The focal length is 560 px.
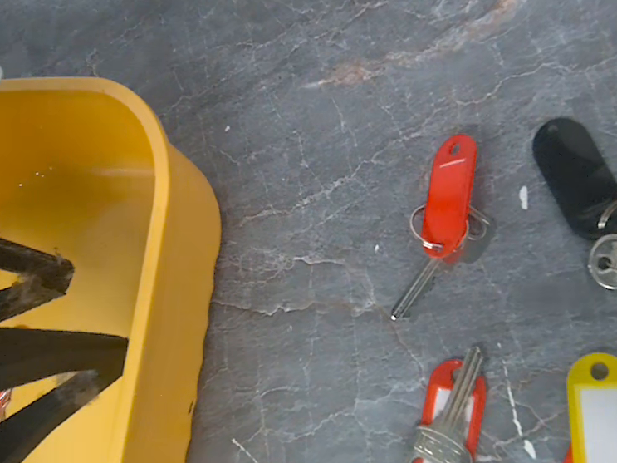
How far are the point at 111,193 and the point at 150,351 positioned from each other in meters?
0.121

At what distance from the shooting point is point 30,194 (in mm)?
308

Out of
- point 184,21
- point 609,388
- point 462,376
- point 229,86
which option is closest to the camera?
point 609,388

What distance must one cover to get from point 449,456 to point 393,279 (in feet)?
0.223

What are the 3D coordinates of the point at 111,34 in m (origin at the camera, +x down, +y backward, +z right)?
(-0.105, -0.326, -0.112)

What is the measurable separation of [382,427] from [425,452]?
0.020 m

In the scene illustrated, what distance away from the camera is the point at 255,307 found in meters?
0.253

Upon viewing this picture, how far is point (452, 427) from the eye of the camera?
0.685ft

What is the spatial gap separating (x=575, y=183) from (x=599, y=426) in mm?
84

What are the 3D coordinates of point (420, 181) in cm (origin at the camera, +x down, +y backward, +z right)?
(-2.0, -23.9, 4.9)

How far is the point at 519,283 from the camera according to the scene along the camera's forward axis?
215mm

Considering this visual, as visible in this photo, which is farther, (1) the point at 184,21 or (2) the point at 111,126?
(1) the point at 184,21

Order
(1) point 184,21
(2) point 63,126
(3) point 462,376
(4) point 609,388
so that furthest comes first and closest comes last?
(1) point 184,21, (2) point 63,126, (3) point 462,376, (4) point 609,388

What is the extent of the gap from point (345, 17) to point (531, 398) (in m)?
0.180

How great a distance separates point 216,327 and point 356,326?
0.221 ft

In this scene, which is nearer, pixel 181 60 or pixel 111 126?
pixel 111 126

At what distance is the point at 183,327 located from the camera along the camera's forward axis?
0.227 metres

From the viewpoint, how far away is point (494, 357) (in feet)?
0.697

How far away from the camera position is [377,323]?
0.232m

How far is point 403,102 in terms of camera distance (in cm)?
25.1

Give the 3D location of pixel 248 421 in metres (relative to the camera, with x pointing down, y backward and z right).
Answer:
(0.077, -0.242, -0.026)

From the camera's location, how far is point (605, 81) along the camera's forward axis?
0.221 m

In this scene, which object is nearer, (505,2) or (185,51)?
(505,2)
